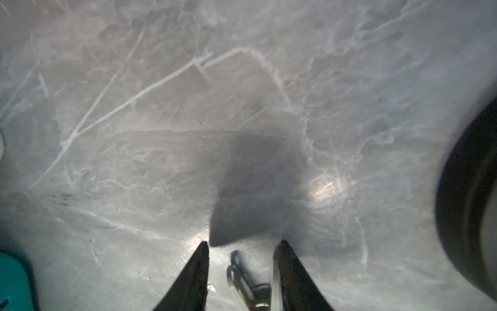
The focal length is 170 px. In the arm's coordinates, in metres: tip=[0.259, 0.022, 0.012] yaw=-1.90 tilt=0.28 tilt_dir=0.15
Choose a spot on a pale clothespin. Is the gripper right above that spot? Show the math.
Pale clothespin: at (242, 280)
Going straight down, the gripper lands at: (245, 245)
Gap right in the image ≈ -0.002 m
Gap up in the image ≈ -0.023 m
Image right, in the arm's axes = (cos(yaw), sin(yaw)) = (cos(-1.90), sin(-1.90)) = (-0.323, -0.946)
Image up, in the arm's axes = (-sin(yaw), cos(yaw)) = (0.946, -0.323)
Move = gap right · image right + gap up · image up = -0.002 · (-0.323, -0.946) + (-0.023) · (0.946, -0.323) = (-0.021, 0.009) m
Target = tip + move = (0.259, 0.022) + (-0.021, 0.009) = (0.238, 0.031) m
Distance to move = √((-0.021)² + 0.009²) = 0.023 m
Lined up (within 0.02 m)? 0.023 ≥ 0.02, so no
